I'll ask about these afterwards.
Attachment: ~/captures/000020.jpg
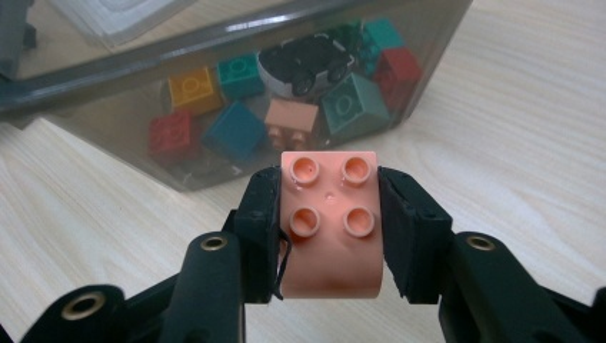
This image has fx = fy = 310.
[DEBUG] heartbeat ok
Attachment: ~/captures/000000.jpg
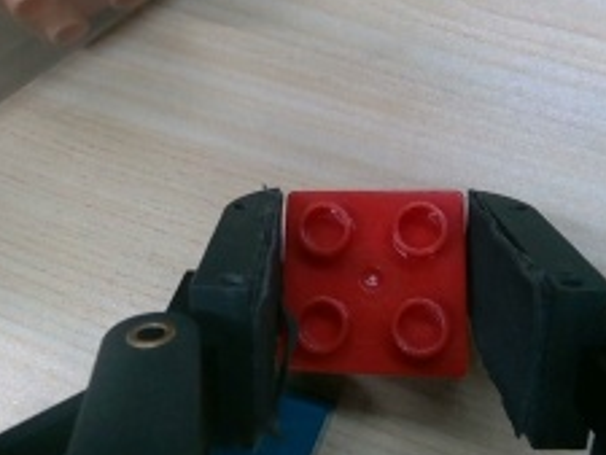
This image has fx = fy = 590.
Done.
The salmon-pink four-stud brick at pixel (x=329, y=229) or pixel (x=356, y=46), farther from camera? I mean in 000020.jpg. Pixel (x=356, y=46) lies farther out.
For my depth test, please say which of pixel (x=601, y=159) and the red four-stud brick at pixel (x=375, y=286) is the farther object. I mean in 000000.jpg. That's pixel (x=601, y=159).
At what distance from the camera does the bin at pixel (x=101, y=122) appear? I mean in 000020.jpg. Around 132 millimetres.
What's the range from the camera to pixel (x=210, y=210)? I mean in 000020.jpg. Maybe 217 millimetres.
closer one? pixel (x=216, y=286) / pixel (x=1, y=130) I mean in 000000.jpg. It looks like pixel (x=216, y=286) is nearer.
